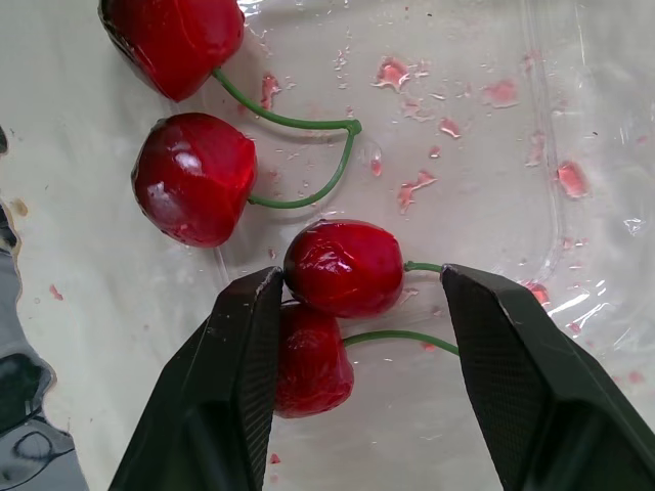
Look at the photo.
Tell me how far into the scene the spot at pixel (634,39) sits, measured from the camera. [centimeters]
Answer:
Around 10.5 centimeters.
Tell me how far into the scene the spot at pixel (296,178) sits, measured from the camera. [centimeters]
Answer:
Around 11.4 centimeters.
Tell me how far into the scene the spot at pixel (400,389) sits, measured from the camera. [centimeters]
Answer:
Around 12.2 centimeters.
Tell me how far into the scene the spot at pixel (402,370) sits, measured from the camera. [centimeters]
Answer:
Around 12.1 centimeters.
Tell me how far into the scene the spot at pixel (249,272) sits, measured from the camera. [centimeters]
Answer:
Around 11.8 centimeters.
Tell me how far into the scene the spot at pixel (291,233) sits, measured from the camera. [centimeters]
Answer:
Around 11.7 centimeters.
